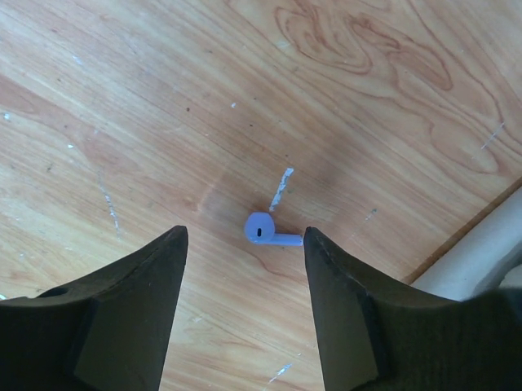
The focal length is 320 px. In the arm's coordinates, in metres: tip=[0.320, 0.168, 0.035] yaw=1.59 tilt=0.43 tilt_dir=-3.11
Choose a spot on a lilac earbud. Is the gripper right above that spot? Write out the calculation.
Lilac earbud: pixel (259, 227)
Going straight down, the gripper lands at: (246, 214)
Gap right in the picture ≈ 0.007 m
Gap up in the picture ≈ -0.006 m
Picture right, in the arm's axes = (cos(yaw), sin(yaw)) = (cos(1.59), sin(1.59)) = (-0.019, 1.000)
Picture up, in the arm's axes = (-sin(yaw), cos(yaw)) = (-1.000, -0.019)
Move = gap right × picture right + gap up × picture up = 0.007 × (-0.019, 1.000) + (-0.006) × (-1.000, -0.019) = (0.006, 0.007) m
Goal = tip + move = (0.320, 0.168) + (0.006, 0.007) = (0.326, 0.175) m
Distance to move = √(0.006² + 0.007²) = 0.009 m
Lined up (within 0.02 m)? 0.009 < 0.02, so yes
